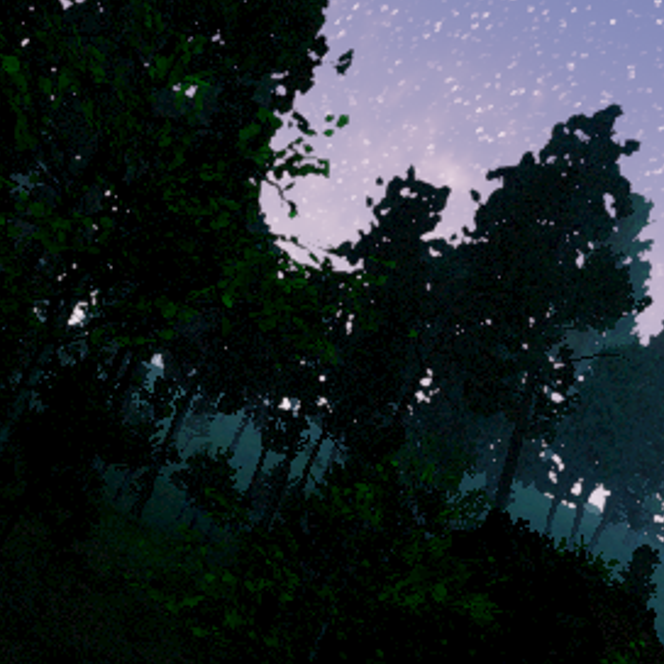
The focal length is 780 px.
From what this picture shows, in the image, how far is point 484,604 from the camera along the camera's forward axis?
316 inches

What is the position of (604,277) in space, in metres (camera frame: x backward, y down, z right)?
(-74.59, -4.99, 23.44)

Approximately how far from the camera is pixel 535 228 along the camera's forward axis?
245 ft

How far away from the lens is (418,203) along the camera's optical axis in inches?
2857

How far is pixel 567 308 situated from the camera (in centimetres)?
7612

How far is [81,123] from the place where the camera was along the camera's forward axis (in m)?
67.0

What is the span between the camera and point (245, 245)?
74.9ft

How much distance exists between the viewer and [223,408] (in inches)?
2518

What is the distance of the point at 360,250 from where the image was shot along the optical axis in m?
71.7

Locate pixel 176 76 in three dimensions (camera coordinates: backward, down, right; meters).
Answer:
(-18.74, -6.29, -3.84)

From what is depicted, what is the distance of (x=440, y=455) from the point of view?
77.0m
